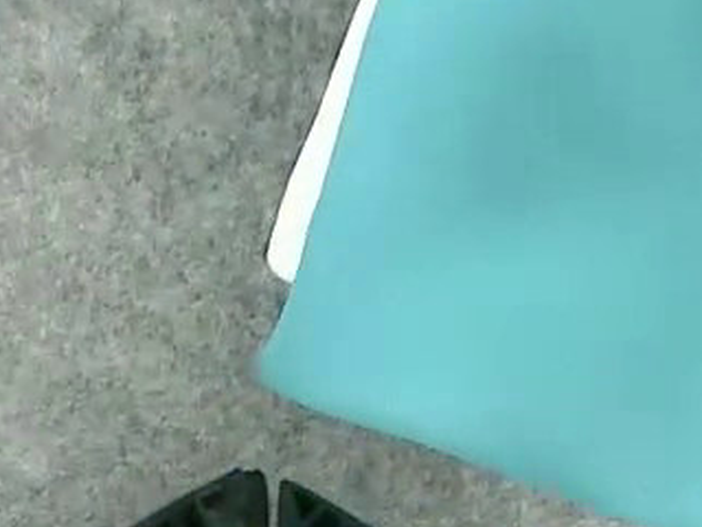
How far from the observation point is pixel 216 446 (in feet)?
0.777

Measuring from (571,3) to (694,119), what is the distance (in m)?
0.032

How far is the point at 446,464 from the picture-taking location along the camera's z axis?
0.792ft

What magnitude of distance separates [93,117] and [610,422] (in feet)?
0.414

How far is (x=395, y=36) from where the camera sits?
0.176 meters

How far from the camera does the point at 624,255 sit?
191mm

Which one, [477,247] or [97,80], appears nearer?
[477,247]

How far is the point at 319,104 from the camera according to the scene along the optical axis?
0.217m

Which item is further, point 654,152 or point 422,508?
point 422,508

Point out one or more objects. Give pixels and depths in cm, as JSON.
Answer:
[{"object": "folded teal shirt", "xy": [665, 143], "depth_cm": 18.6}]

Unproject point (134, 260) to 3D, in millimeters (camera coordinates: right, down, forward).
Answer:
(-49, -1, 224)

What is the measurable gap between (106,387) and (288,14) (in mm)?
95

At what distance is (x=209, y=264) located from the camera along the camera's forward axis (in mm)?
225

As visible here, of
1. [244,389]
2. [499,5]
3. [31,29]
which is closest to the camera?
[499,5]

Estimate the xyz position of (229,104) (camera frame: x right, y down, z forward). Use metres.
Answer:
(-0.026, -0.034, 0.216)

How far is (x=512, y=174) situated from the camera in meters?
0.186

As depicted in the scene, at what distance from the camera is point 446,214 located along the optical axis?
0.186m

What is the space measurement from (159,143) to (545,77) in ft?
0.279
